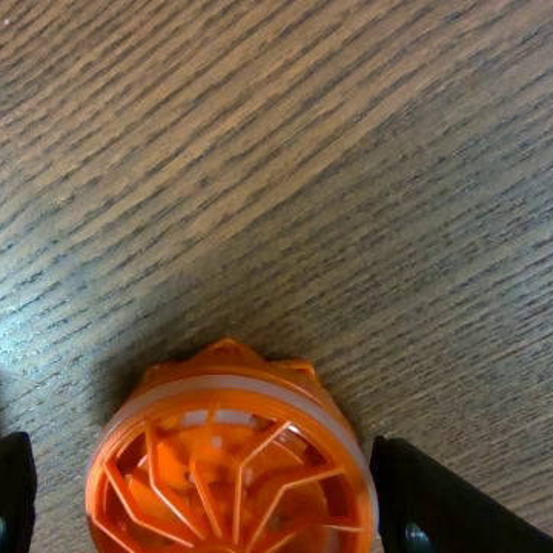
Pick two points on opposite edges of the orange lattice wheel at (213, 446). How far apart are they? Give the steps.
Physical size ≈ 4.4 cm
Edges: (99, 446), (358, 446)
Size in the image = 358 − 99 = 259 px
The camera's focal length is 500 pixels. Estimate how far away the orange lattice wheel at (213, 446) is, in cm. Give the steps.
Depth = focal length × physical size / size in the image = 500 × 4.4 / 259 = 8.5 cm
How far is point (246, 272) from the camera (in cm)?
9.9
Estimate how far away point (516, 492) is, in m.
0.10
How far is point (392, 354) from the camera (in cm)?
9.9
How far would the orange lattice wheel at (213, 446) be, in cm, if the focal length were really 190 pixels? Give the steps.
Depth = focal length × physical size / size in the image = 190 × 4.4 / 259 = 3.2 cm
